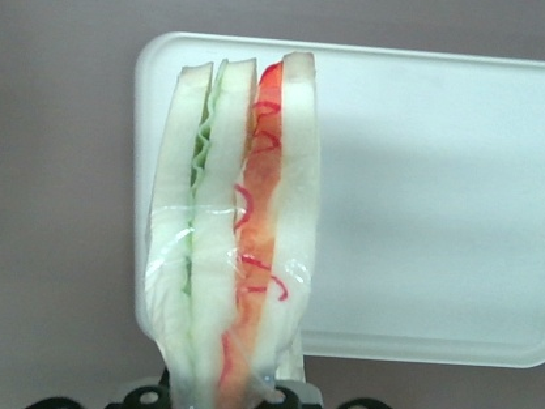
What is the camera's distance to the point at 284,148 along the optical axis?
15.2 cm

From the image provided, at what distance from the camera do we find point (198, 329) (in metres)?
0.13

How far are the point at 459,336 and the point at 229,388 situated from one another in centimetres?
38.7

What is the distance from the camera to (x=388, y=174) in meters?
0.41

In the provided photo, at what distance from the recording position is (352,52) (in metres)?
0.38

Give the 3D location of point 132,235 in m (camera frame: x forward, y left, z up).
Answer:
(0.427, 0.118, -0.026)

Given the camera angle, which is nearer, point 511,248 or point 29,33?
point 29,33

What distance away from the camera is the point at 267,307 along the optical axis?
0.13 meters

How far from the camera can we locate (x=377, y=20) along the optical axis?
37.6cm

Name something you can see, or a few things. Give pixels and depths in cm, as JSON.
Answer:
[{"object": "sandwich", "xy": [229, 267], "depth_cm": 13.4}]

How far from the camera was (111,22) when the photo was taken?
1.230 ft

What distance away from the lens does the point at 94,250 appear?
0.43 meters

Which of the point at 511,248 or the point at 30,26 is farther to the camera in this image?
the point at 511,248

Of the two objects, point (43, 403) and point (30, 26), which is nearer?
point (43, 403)

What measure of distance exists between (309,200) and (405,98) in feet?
0.91

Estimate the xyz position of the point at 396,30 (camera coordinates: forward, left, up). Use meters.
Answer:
(0.379, -0.093, 0.131)

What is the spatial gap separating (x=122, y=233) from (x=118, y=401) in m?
0.32

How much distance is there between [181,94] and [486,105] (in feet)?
0.99
